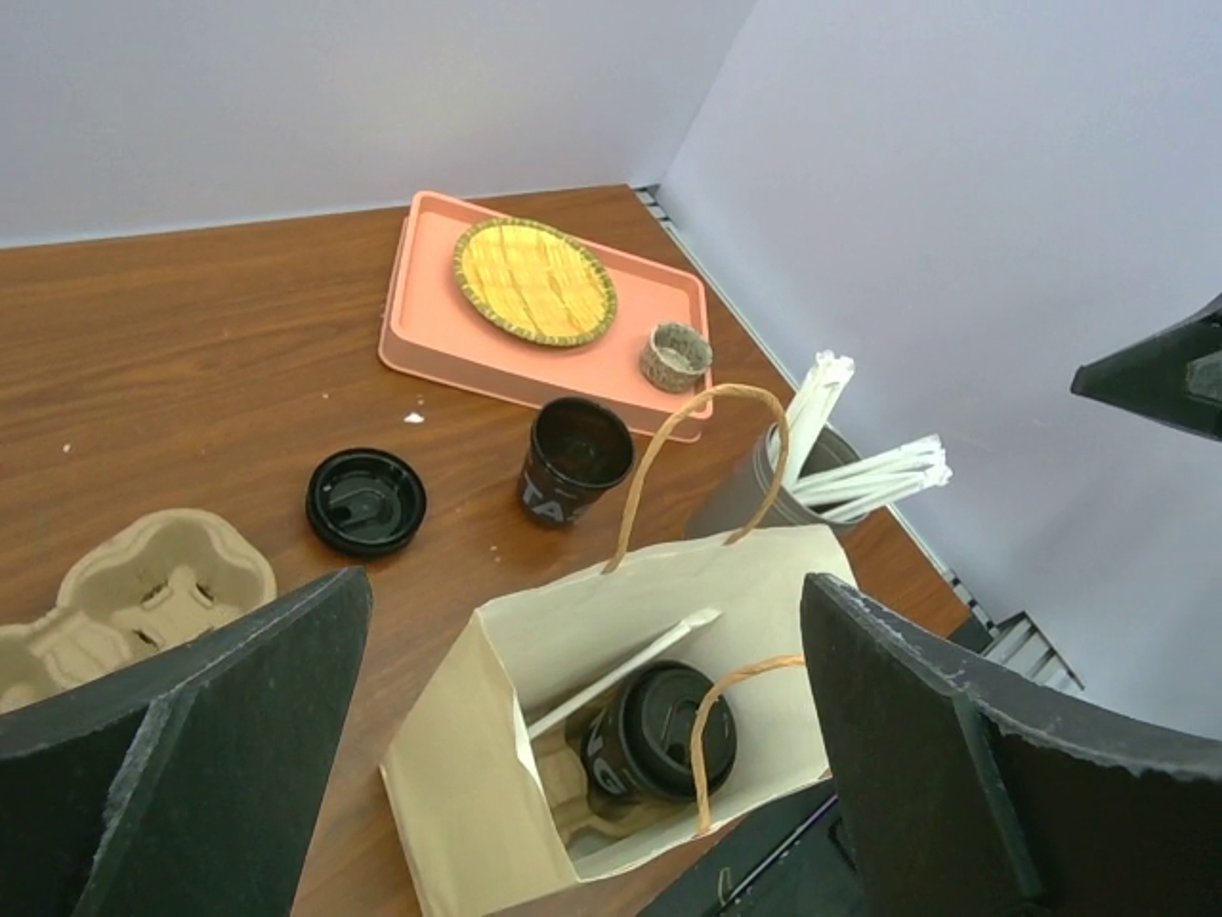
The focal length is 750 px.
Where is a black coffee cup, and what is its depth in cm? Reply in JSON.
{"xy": [579, 457], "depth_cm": 64.6}
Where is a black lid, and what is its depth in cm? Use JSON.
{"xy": [367, 501], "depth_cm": 59.2}
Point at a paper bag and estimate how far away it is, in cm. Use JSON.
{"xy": [478, 830], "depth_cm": 34.7}
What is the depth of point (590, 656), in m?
0.477
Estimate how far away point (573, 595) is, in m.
0.357
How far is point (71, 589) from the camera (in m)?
0.434
